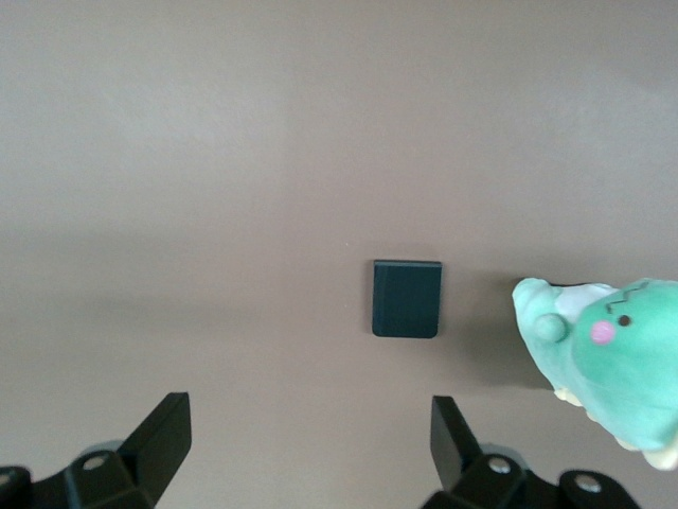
In camera coordinates, the point at (x=502, y=153) has a depth of 416 mm.
Seen from the camera, the point at (x=591, y=435) lies at a depth of 467 mm.
The camera is separated from the point at (x=561, y=222) by 424 mm.
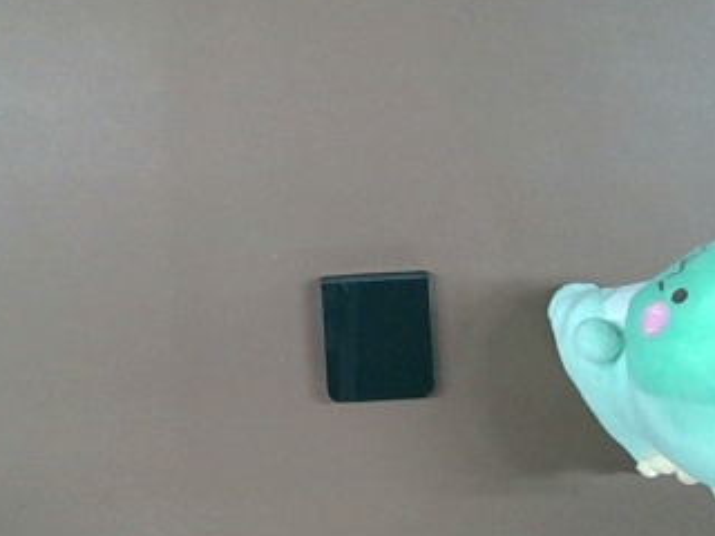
In camera coordinates, the point at (x=452, y=10) has a depth of 579 mm.
Seen from the camera, the point at (x=441, y=262) lies at a depth of 591 mm.
The camera is separated from the point at (x=307, y=309) by 589 mm.
